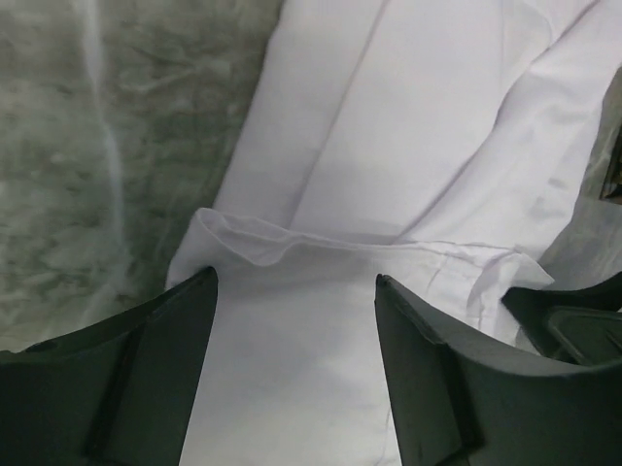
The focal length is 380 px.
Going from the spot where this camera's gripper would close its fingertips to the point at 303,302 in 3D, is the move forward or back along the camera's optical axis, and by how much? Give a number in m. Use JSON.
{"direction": "forward", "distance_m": 0.026}

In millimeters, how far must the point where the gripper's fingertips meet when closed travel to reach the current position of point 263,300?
24

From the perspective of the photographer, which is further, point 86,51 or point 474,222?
point 474,222

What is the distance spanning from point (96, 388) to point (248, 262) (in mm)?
89

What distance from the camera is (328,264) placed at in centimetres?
17.3

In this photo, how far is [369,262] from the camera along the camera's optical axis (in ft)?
0.604

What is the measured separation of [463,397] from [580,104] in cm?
23.2

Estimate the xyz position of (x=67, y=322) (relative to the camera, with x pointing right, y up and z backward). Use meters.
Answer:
(-0.084, -0.030, -0.131)

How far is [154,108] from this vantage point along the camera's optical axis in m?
0.125

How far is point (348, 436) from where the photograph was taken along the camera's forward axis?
20.8 cm

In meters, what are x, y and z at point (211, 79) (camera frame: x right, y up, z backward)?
(-0.034, 0.054, -0.132)

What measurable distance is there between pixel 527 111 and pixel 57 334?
24.3cm

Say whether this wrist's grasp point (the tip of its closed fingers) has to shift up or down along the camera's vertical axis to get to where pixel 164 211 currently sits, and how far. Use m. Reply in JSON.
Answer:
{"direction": "up", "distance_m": 0.026}

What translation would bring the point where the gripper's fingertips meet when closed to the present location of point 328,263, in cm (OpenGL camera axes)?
(1.4, 0.5, -2.4)

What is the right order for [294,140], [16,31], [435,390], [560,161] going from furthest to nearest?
[560,161], [294,140], [16,31], [435,390]

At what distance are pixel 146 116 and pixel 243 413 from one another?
0.442ft

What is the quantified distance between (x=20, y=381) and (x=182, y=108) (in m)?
0.101

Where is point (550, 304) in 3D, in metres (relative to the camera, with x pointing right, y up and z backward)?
(0.184, -0.053, -0.287)

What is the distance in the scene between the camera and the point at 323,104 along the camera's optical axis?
15.6 cm

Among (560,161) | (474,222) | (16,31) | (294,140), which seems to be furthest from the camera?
(560,161)

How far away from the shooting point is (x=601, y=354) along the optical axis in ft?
0.757

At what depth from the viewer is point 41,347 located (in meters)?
0.075

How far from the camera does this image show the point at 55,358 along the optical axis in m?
0.063

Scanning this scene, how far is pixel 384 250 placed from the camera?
186mm

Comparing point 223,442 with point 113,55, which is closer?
point 113,55

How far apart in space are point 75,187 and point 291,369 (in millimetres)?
120

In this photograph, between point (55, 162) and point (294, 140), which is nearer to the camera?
point (55, 162)
